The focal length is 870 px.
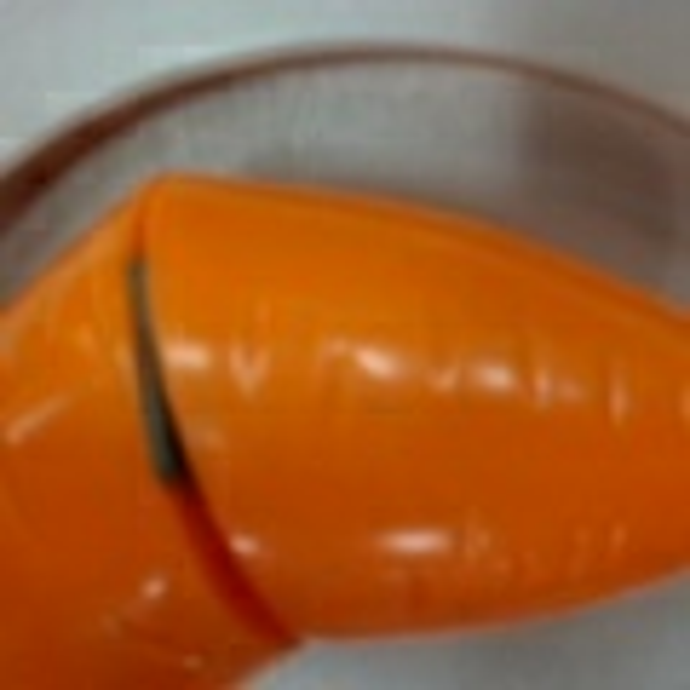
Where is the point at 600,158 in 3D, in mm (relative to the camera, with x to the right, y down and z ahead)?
(21, -20, 82)

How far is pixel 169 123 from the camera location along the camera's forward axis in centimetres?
8.1

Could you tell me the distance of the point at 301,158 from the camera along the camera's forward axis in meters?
0.084

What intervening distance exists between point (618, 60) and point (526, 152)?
0.012 meters

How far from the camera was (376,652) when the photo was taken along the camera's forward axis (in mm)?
101

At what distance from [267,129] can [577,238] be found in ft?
0.103

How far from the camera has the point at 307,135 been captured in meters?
0.083

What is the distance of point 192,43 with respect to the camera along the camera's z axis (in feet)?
0.243

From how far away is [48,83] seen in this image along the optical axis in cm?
7.5

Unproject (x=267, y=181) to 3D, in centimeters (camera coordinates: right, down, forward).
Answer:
(-1.0, -1.8, 8.4)

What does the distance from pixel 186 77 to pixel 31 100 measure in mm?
13

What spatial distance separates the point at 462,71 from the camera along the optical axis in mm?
79

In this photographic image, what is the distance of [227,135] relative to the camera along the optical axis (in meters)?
0.083

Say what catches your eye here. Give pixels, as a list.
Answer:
- glossy orange plastic carrot (376, 434)
